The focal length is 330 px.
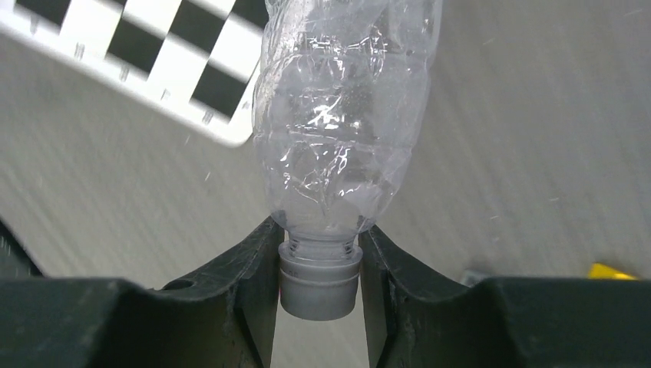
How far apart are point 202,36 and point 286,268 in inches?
8.90

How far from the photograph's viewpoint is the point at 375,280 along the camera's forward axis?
8.8 centimetres

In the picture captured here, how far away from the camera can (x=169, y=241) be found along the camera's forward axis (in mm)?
295

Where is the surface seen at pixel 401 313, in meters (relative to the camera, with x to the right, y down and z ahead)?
(0.014, 0.024, 0.061)

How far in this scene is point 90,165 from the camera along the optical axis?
28.0cm

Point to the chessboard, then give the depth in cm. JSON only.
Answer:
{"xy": [177, 61], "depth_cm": 26.7}

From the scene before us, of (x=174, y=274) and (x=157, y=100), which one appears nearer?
(x=157, y=100)

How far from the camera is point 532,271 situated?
0.317 metres

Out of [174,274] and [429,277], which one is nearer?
[429,277]

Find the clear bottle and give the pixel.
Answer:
(338,115)

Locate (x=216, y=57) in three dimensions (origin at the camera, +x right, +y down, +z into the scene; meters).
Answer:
(-0.090, -0.103, 0.268)

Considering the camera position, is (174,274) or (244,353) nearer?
(244,353)

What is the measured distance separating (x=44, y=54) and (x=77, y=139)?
0.228 feet

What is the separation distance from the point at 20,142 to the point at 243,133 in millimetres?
186

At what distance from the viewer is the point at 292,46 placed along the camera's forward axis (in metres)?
0.114

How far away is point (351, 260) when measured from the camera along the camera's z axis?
11.8 cm

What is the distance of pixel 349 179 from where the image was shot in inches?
4.39

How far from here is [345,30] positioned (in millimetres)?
112

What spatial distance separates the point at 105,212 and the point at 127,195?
0.025 m
